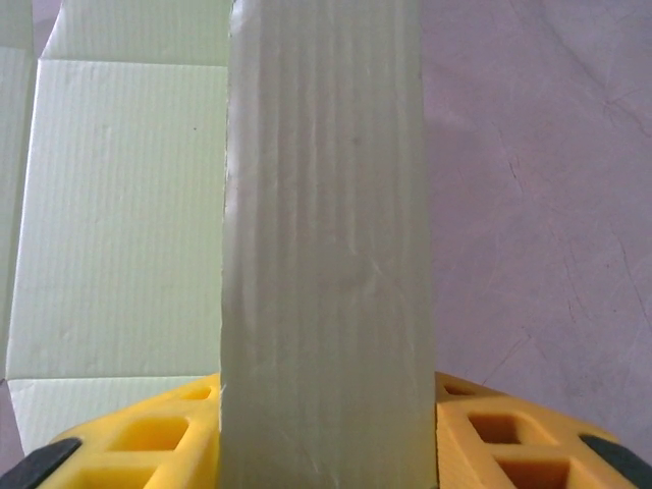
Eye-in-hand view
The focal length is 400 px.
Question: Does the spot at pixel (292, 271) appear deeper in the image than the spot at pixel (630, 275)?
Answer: Nope

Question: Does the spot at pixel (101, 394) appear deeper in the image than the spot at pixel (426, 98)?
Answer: Nope

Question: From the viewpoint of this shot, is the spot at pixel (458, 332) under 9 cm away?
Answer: Nope

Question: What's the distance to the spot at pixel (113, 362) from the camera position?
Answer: Depth: 16.4 cm.

